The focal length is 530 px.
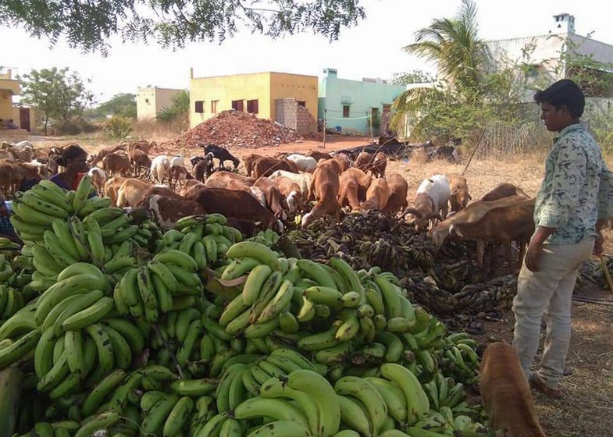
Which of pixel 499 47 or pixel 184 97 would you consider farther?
pixel 184 97

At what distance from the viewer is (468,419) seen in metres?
2.71

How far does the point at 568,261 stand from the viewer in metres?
4.09

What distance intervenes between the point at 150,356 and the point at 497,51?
27.2m

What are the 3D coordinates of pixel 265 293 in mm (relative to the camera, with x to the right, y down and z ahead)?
(-202, 364, 2564)

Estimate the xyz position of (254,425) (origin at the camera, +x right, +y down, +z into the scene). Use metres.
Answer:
(-0.21, 0.85, 2.15)

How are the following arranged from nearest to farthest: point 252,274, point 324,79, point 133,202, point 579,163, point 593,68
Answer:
point 252,274
point 579,163
point 133,202
point 593,68
point 324,79

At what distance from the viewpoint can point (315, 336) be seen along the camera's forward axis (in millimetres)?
2490

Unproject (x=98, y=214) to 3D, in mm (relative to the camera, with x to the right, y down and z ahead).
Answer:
(-1345, -23, 3402)

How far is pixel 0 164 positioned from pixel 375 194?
10011 millimetres

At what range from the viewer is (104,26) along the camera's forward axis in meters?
7.54

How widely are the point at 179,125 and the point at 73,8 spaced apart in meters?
40.5

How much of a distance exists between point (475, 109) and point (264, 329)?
24810 mm

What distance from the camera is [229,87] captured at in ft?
138

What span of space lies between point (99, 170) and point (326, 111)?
2864 cm

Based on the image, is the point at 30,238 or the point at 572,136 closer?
the point at 30,238

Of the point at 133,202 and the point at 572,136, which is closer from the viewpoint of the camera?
the point at 572,136

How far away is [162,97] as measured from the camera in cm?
5241

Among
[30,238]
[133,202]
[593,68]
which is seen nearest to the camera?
[30,238]

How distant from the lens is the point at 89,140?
42156mm

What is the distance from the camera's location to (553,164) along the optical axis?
13.2ft

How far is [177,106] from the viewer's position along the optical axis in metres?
48.8

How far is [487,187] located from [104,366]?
50.6ft
